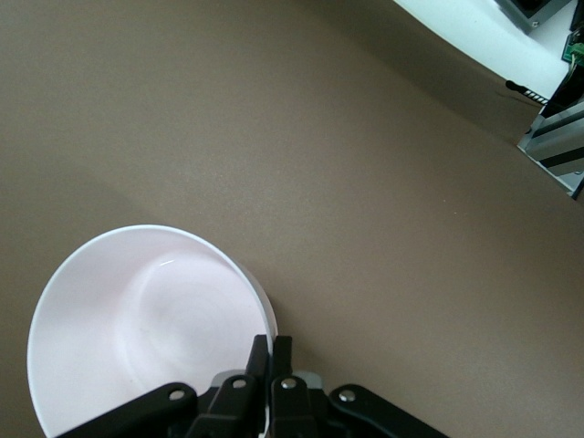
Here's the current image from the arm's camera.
Q1. So how far away from us is the spot at pixel <37, 322> in this picture?
A: 0.079 meters
B: 0.160 meters
A1. B: 0.160 meters

Q2. Find the distance between the spot at pixel <348, 104> and the camera.
A: 0.611 meters
B: 0.297 meters
A2. B: 0.297 meters

Q3. Is the spot at pixel <124, 398> at a shallower depth than the spot at pixel <213, 49>?
A: No
B: Yes
A3. B: Yes

Q4. I need to know: is the spot at pixel <110, 191> over 0.67 meters from the camera?
A: Yes
B: No
A4. B: No

Q5. From the camera, how far is the spot at pixel <154, 114>?
A: 0.182 meters
B: 0.118 meters
C: 0.281 meters
D: 0.076 meters
A5. C: 0.281 meters

Q6. please estimate depth for the spot at pixel <119, 71>
A: 0.874 meters
B: 0.281 meters
C: 0.598 meters
D: 0.410 meters
A6. B: 0.281 meters

Q7. Please give distance of the spot at pixel <124, 398> from the spot at pixel <119, 71>.
A: 0.521 meters
B: 0.239 meters
C: 1.131 meters
D: 2.459 meters
A7. B: 0.239 meters

Q8. Determine the distance from the spot at pixel <348, 104> to the spot at pixel <110, 191>.
A: 0.203 meters
B: 0.411 meters
A8. A: 0.203 meters

